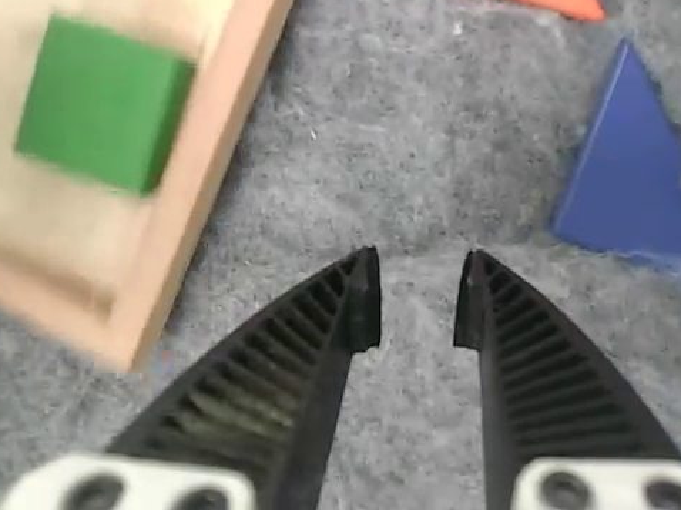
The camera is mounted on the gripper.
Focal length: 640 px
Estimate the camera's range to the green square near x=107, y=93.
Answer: 16.2 cm
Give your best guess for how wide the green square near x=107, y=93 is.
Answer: 3.9 cm
